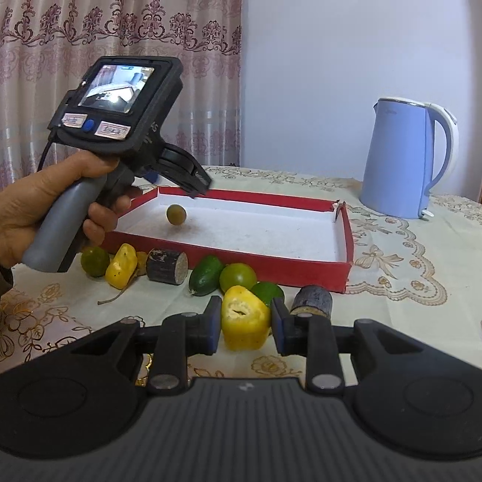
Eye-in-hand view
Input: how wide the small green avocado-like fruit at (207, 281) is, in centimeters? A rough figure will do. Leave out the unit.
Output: 3
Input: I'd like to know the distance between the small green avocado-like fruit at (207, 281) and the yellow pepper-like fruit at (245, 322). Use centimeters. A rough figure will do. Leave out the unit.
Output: 14
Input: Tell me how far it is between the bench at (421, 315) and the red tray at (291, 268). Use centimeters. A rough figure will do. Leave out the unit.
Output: 15
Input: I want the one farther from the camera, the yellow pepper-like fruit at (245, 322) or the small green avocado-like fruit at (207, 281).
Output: small green avocado-like fruit
